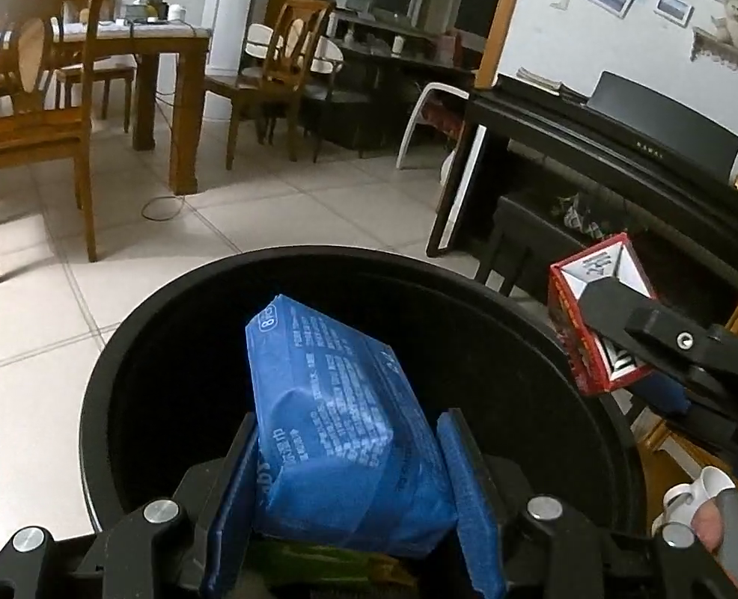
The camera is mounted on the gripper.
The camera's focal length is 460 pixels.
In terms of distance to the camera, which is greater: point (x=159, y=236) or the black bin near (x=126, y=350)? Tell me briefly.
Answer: As for point (x=159, y=236) and the black bin near (x=126, y=350), the farther away is point (x=159, y=236).
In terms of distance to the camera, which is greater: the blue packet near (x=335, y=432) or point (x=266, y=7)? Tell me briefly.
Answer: As for the blue packet near (x=335, y=432) and point (x=266, y=7), the farther away is point (x=266, y=7).
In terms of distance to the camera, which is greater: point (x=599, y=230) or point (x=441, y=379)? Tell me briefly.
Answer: As for point (x=599, y=230) and point (x=441, y=379), the farther away is point (x=599, y=230).
